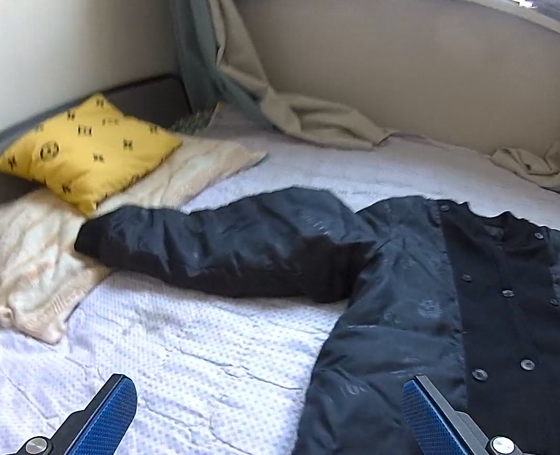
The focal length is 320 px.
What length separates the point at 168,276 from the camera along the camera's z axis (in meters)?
0.39

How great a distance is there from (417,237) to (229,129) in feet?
2.48

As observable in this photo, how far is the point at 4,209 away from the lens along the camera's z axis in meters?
0.49

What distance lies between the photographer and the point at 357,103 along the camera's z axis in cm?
98.4

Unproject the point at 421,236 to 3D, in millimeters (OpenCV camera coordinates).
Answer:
(209, 7, 446)

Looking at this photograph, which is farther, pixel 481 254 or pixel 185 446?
pixel 481 254

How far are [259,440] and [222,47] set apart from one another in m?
0.98

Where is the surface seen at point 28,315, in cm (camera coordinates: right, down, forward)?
(-34.1, 10.3, 32.7)

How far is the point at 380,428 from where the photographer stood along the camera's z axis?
19.7 cm

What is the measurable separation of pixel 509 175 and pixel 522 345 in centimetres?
69.0

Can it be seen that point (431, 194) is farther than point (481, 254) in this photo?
Yes

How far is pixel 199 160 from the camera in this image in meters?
0.71

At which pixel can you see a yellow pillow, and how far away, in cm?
(87, 151), 55.4 cm

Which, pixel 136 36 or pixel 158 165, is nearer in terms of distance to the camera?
pixel 158 165

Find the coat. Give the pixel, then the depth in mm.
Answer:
(475, 349), 269 mm

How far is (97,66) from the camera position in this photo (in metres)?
0.76

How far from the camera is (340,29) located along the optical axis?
0.87m

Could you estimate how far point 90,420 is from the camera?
7.0 cm

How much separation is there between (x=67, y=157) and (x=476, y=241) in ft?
2.39
